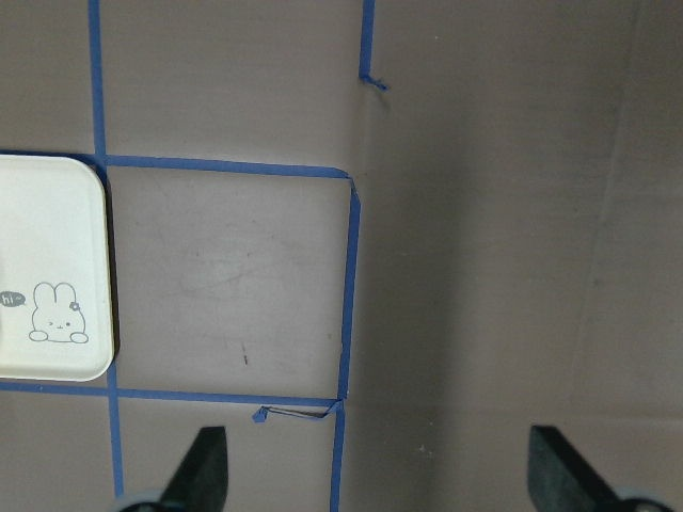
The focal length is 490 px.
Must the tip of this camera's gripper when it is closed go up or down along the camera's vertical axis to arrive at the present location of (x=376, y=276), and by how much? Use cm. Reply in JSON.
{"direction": "up", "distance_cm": 3.7}

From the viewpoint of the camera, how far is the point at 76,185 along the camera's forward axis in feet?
1.528

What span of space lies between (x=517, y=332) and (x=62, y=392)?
480 mm

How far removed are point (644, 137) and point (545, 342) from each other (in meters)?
0.220

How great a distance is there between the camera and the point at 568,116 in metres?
0.455

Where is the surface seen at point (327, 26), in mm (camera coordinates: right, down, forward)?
(-17, -202, 434)

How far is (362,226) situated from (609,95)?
0.257 meters

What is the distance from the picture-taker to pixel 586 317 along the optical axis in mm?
503

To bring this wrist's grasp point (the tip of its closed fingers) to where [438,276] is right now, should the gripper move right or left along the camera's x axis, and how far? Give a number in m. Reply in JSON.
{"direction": "right", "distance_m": 0.080}

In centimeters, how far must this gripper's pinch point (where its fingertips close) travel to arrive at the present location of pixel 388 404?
38.0

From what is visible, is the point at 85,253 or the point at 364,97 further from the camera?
the point at 85,253

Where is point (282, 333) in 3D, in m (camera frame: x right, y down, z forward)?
(-0.065, 0.080, 0.504)

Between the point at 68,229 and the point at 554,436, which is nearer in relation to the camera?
the point at 554,436

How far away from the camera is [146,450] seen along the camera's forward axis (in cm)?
53.7

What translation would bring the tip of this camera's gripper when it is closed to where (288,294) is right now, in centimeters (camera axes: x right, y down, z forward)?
(-6.9, -1.9, 33.4)

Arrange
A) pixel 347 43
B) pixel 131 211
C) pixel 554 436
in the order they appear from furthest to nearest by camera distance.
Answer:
pixel 131 211 > pixel 347 43 > pixel 554 436

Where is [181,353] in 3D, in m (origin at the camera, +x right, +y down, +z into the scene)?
(-0.169, 0.102, 0.509)

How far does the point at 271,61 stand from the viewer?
0.441 m

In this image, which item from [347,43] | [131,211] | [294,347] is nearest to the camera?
[347,43]

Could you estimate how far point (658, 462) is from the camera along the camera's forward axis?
0.547 metres

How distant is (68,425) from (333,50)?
473 millimetres

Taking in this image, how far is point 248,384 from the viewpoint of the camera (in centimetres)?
51.8

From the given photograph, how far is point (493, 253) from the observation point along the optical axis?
486 mm

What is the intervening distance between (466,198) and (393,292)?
0.382 ft

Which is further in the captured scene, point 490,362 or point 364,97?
point 490,362

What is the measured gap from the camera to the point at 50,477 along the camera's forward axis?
0.544m

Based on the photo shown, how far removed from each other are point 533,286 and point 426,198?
14.1cm
